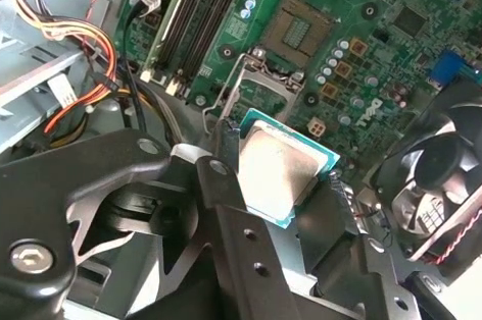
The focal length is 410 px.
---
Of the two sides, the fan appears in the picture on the right.
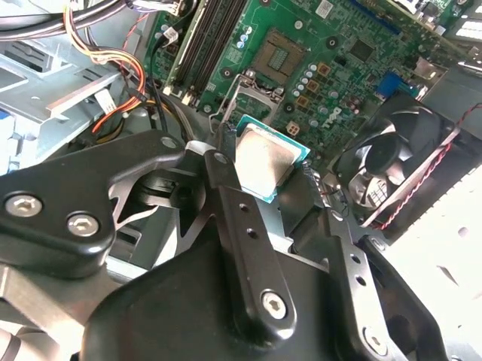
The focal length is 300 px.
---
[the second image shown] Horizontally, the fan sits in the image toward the right.
